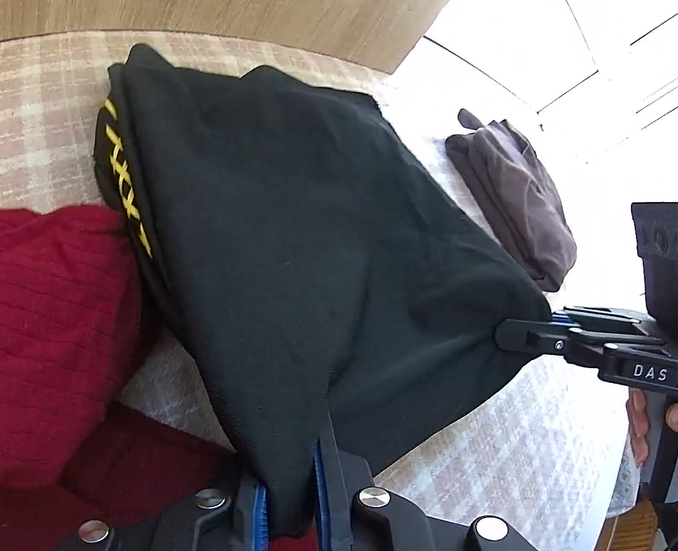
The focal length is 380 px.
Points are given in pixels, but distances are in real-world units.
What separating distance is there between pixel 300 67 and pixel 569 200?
2.712ft

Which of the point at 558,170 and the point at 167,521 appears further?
the point at 558,170

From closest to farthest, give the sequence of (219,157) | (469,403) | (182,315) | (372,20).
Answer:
(182,315) < (219,157) < (469,403) < (372,20)

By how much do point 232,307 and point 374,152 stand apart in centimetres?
15.2

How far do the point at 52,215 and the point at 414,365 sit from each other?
164 millimetres

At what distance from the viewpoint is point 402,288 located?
0.645 feet

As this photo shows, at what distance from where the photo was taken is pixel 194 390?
0.140 meters

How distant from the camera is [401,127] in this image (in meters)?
0.351

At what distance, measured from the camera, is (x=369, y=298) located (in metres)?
0.182

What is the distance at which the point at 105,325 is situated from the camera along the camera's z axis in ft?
0.309

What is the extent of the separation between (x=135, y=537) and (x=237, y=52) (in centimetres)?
30.8

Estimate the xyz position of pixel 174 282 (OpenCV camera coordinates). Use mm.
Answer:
(-49, 1, 106)

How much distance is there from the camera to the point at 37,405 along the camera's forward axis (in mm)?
69

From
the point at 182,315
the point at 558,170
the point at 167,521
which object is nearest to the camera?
the point at 167,521

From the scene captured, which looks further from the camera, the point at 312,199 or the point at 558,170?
the point at 558,170

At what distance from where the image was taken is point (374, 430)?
0.158 metres

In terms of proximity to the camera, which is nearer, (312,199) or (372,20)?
(312,199)

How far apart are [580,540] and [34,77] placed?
26.60 inches

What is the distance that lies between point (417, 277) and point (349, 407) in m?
0.083

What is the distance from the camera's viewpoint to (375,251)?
0.197m

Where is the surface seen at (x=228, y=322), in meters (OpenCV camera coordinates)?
(-0.032, 0.013, 0.107)

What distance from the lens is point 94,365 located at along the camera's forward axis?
87 millimetres

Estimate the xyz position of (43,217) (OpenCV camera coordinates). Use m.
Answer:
(-0.096, -0.023, 0.097)
